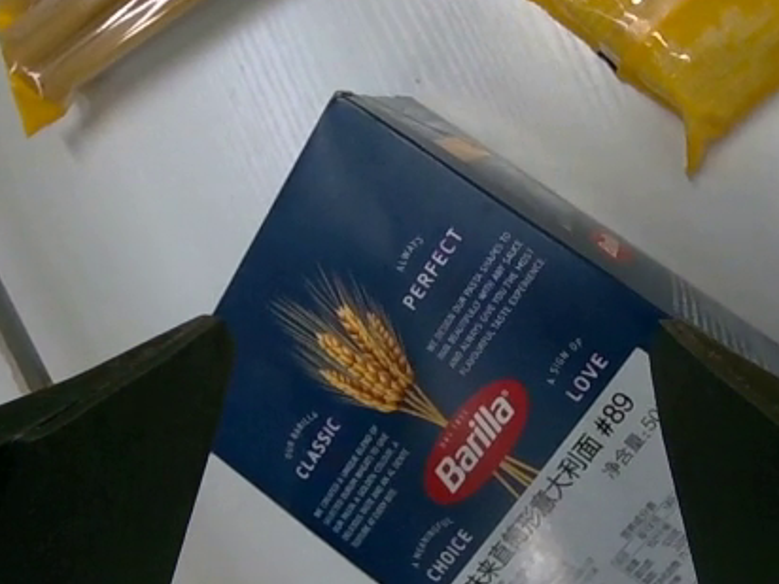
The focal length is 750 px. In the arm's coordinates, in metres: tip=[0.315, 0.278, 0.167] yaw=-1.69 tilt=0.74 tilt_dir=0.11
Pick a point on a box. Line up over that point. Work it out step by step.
Box: pixel (443, 403)
Going straight down, the gripper lands at: (503, 261)
Offset right in the image ≈ -0.019 m
Offset up in the image ≈ -0.048 m
Image right, in the arm's axes = (cos(yaw), sin(yaw)) = (cos(-1.69), sin(-1.69)) = (-0.119, -0.993)
Image up, in the arm's axes = (-sin(yaw), cos(yaw)) = (0.993, -0.119)
Move = offset right * image right + offset up * image up = -0.019 * (-0.119, -0.993) + (-0.048) * (0.993, -0.119) = (-0.045, 0.025) m
Target = tip + move = (0.315, 0.278) + (-0.045, 0.025) = (0.270, 0.303) m
Distance to move = sqrt((-0.045)^2 + 0.025^2) = 0.051 m
Lined up before the move (within 0.02 m)? 0.051 >= 0.02, so no
